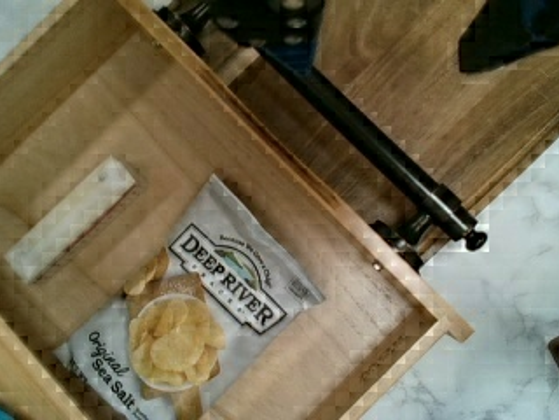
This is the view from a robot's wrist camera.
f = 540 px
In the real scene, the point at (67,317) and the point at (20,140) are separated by 152 mm, point to point.
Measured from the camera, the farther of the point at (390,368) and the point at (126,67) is the point at (126,67).
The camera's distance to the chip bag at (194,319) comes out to 394 mm.
